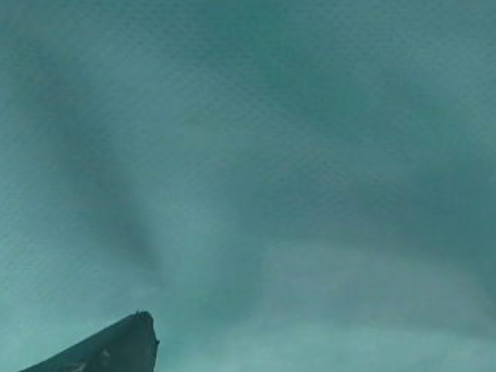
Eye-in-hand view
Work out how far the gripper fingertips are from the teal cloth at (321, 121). 51mm
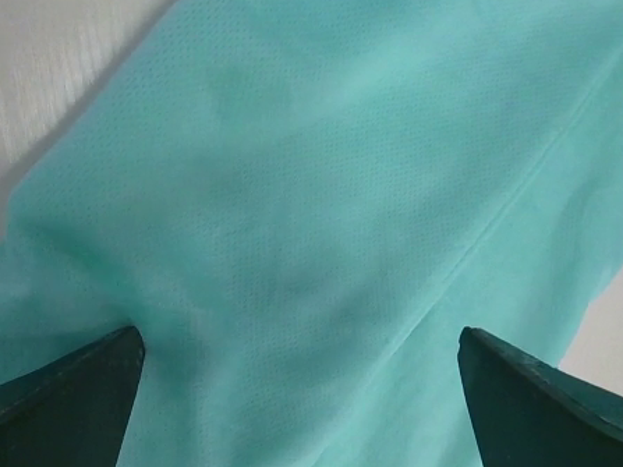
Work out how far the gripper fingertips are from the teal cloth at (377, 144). 64mm
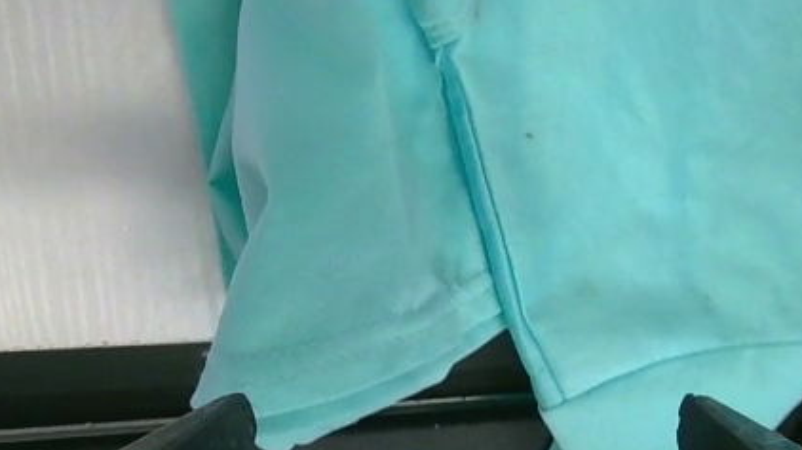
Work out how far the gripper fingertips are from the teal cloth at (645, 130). 139mm
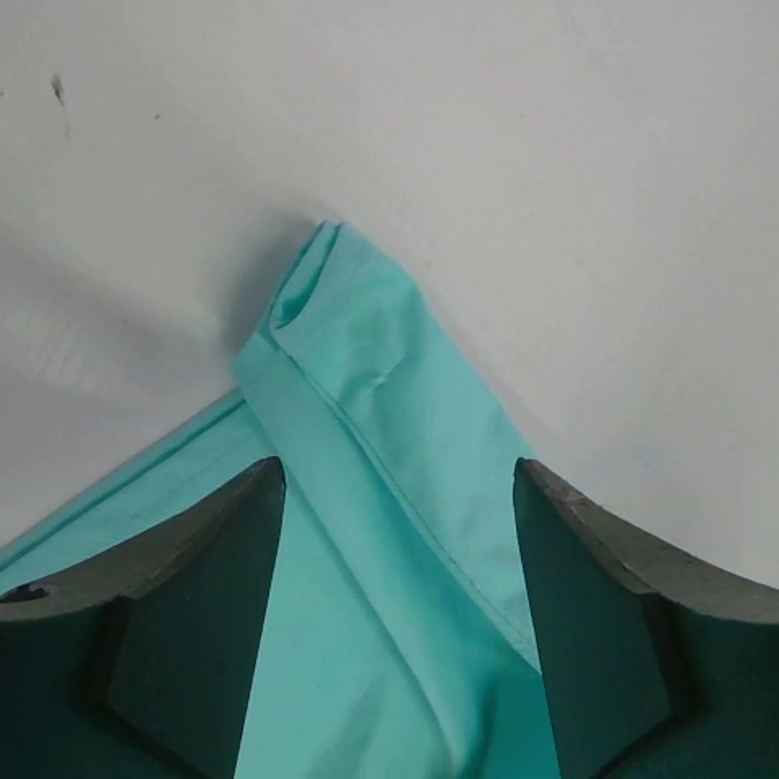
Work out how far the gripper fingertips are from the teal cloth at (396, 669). 140mm
